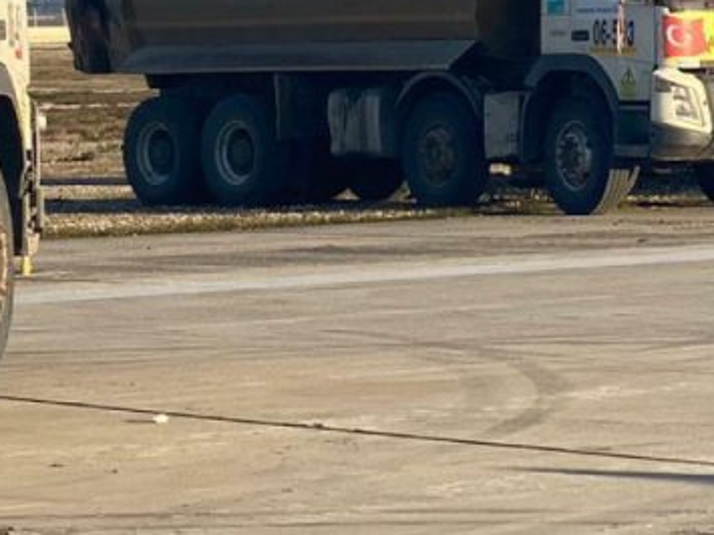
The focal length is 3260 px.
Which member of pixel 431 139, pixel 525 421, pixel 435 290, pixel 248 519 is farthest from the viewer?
pixel 431 139

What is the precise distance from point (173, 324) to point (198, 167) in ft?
42.0

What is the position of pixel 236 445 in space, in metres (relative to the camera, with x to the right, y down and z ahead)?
(-0.47, 0.70, 12.78)

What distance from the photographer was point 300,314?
1878 centimetres

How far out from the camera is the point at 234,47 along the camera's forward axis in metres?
30.2

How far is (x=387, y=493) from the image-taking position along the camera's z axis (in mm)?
11405

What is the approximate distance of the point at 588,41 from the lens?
2745 cm

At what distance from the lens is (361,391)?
1468 centimetres

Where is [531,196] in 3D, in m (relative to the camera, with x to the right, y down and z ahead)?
(1.71, -0.70, 31.73)

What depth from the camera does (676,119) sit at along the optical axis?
27.0 meters

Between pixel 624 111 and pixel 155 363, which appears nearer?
pixel 155 363

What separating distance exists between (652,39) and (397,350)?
10979mm

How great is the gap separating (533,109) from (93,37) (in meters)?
4.85

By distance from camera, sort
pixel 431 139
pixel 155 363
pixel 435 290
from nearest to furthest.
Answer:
pixel 155 363 < pixel 435 290 < pixel 431 139

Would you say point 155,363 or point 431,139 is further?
point 431,139

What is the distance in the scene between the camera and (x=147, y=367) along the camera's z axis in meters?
15.9

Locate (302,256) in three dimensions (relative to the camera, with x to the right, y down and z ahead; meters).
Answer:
(-0.39, -0.08, 23.71)

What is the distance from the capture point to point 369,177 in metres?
31.7

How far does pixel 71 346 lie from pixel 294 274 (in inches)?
193

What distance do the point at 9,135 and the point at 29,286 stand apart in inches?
177

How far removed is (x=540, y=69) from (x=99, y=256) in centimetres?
556

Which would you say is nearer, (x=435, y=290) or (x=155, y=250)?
(x=435, y=290)

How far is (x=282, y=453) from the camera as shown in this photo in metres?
12.5
